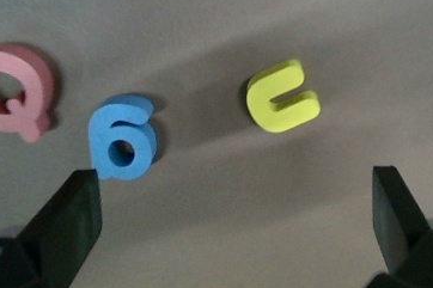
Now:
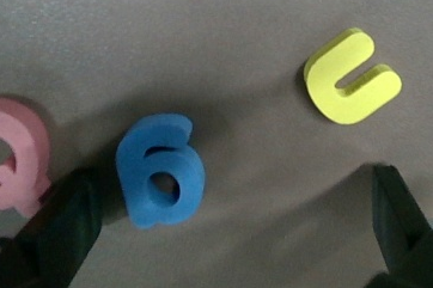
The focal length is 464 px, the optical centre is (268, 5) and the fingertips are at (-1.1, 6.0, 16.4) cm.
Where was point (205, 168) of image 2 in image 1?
[157, 142]
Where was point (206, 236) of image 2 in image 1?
[149, 191]
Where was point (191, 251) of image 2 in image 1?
[137, 201]
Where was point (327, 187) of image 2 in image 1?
[248, 174]
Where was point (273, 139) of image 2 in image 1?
[213, 130]
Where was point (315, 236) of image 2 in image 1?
[233, 208]
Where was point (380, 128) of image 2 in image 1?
[297, 141]
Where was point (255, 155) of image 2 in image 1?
[197, 140]
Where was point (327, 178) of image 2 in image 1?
[249, 168]
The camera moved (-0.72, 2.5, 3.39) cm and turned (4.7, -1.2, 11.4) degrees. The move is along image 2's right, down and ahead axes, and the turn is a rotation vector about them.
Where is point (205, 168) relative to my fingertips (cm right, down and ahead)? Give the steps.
Same point in image 1: (157, 142)
Lens distortion: small
With the camera's turn undone = (157, 142) rotated by (-4.7, 1.2, -11.4) degrees = (198, 203)
Disparity in y = 203 - 168 = 35 px
Pixels from centre = 203 - 5 = 198 px
Depth = (focal length · move down - pixels from centre · move ahead) / disparity = (464 · 2.5 - 198 · 3.39) / 35 = (1160 - 671.22) / 35 = 488.78 / 35 = 14.0 cm
Right of the camera = (x - centre x) · depth / focal length = (205 - 268) · 14.0 / 464 = -1.9 cm
Down from the camera = (y - centre y) · depth / focal length = (168 - 5) · 14.0 / 464 = 4.9 cm
From the fingertips = (right, down, depth) - fingertips = (-1.9, 4.9, 14.0) - (-1.1, 6.0, 16.4) = (-0.8, -1.1, -2.4) cm
If I closed now, would that point be between the fingertips? maybe
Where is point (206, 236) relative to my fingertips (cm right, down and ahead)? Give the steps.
Same point in image 1: (149, 191)
Lens distortion: small
With the camera's turn undone = (149, 191) rotated by (-4.7, 1.2, -11.4) degrees = (199, 256)
Disparity in y = 256 - 236 = 20 px
Pixels from centre = 256 - 5 = 251 px
Depth = (focal length · move down - pixels from centre · move ahead) / disparity = (464 · 2.5 - 251 · 3.39) / 20 = (1160 - 850.89) / 20 = 309.11 / 20 = 15.5 cm
Right of the camera = (x - centre x) · depth / focal length = (206 - 268) · 15.5 / 464 = -2.1 cm
Down from the camera = (y - centre y) · depth / focal length = (236 - 5) · 15.5 / 464 = 7.7 cm
From the fingertips = (right, down, depth) - fingertips = (-2.1, 7.7, 15.5) - (-1.1, 6.0, 16.4) = (-1.0, 1.7, -0.9) cm
If I closed now, would that point be between the fingertips? maybe
